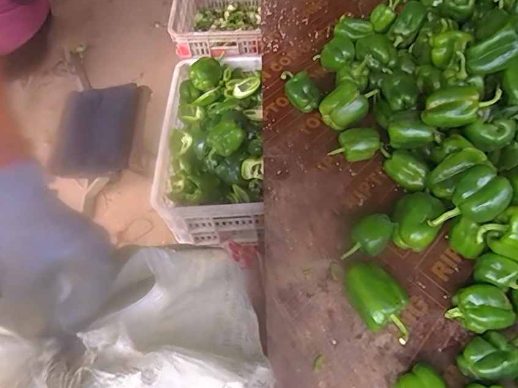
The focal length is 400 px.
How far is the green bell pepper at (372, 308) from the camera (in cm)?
63.2
